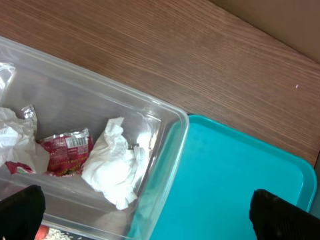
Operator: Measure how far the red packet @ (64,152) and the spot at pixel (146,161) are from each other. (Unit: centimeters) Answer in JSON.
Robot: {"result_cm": 13.0}
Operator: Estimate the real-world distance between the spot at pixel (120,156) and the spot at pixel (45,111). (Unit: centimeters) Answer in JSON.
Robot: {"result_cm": 14.1}
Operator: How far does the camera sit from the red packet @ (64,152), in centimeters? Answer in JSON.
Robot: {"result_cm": 32.8}
